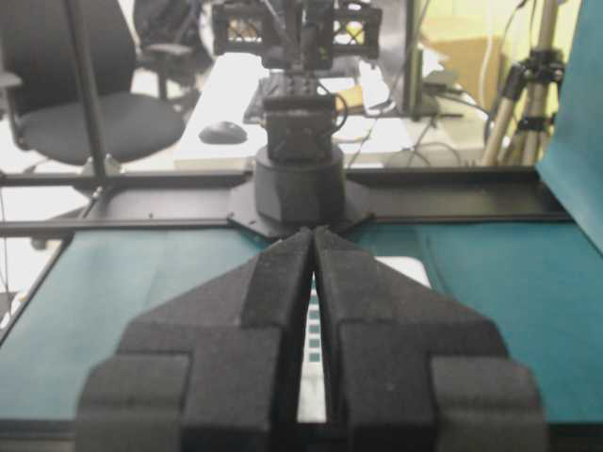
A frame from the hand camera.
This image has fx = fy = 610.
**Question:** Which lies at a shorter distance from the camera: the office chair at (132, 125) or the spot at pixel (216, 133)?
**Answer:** spot at pixel (216, 133)

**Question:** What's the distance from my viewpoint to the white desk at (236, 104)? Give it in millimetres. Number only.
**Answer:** 1301

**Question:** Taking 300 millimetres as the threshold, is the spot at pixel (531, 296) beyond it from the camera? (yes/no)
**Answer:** yes

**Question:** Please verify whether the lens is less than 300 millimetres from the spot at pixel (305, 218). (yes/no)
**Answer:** no

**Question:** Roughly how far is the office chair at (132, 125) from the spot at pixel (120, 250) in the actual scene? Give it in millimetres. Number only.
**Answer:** 999

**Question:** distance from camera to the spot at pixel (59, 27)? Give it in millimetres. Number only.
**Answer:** 1670

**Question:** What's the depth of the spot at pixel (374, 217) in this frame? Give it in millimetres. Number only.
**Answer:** 762

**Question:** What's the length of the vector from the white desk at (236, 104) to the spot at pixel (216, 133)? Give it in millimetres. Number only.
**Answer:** 192

